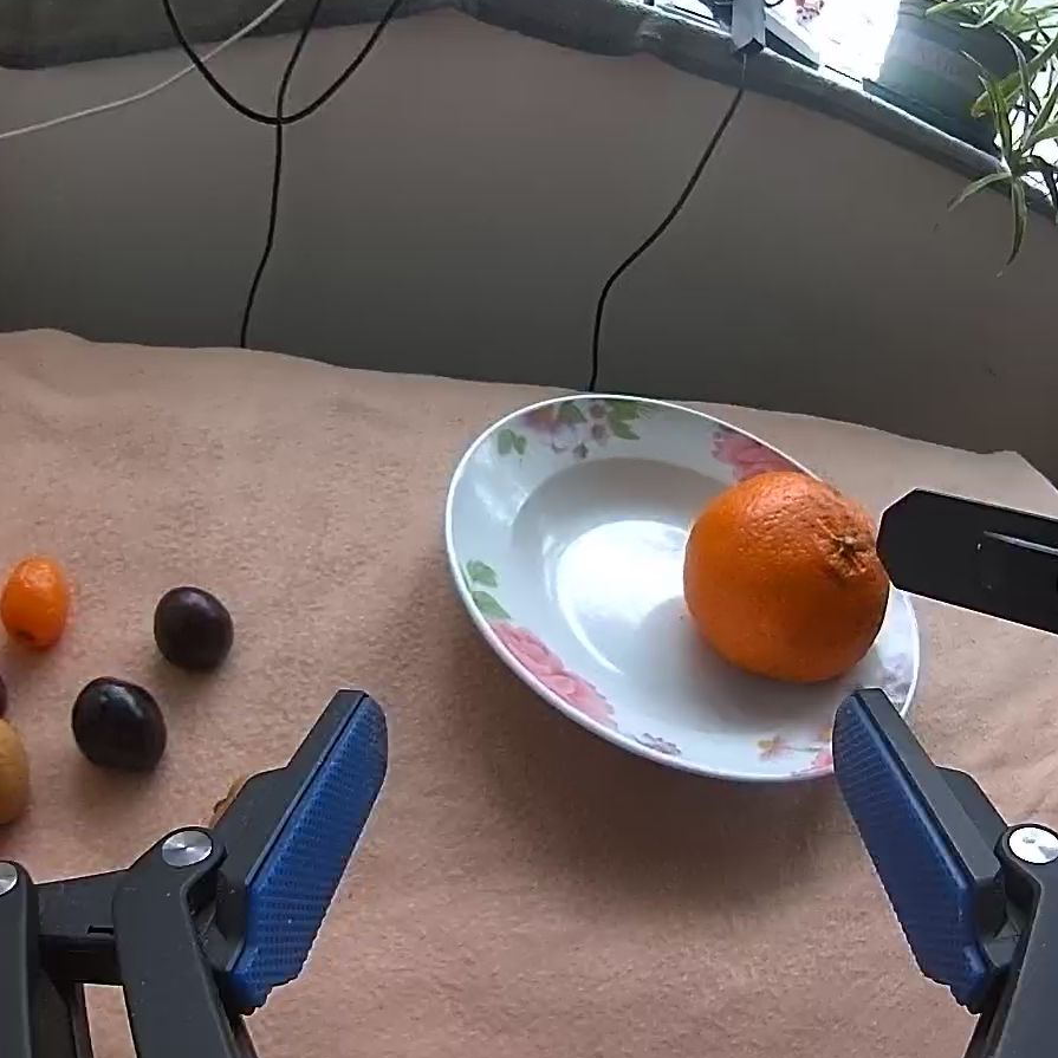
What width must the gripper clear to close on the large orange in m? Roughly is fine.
0.07
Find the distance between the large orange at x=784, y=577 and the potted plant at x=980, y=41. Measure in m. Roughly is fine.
0.49
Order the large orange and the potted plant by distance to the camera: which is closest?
large orange
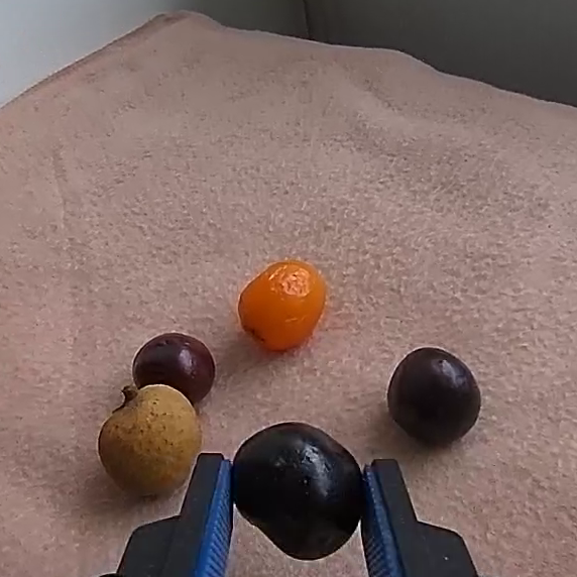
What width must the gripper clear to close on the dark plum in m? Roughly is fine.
0.03
